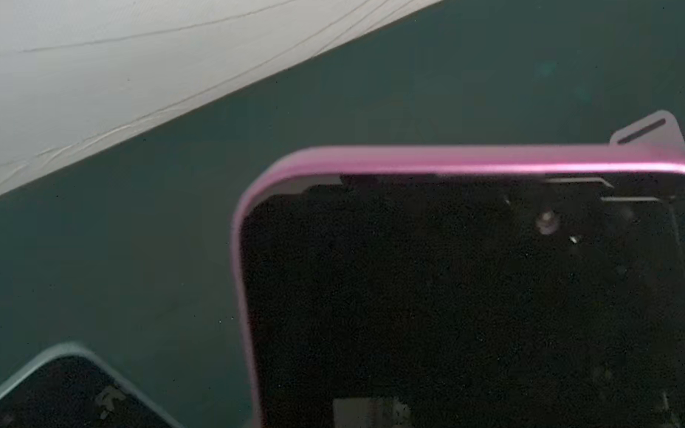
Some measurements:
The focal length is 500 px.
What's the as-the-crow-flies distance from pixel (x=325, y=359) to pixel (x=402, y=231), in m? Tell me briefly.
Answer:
About 0.021 metres.
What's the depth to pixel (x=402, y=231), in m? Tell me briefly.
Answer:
Looks like 0.068 metres.
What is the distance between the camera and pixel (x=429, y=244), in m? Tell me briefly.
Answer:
Around 0.068 metres.
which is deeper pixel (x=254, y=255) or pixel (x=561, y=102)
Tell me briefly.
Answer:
Pixel (x=561, y=102), I'd say.
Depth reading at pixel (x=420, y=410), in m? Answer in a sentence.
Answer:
Its depth is about 0.078 metres.
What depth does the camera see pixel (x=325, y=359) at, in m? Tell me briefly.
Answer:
Roughly 0.077 metres from the viewpoint.
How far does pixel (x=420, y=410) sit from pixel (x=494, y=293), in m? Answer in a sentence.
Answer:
My estimate is 0.021 metres.
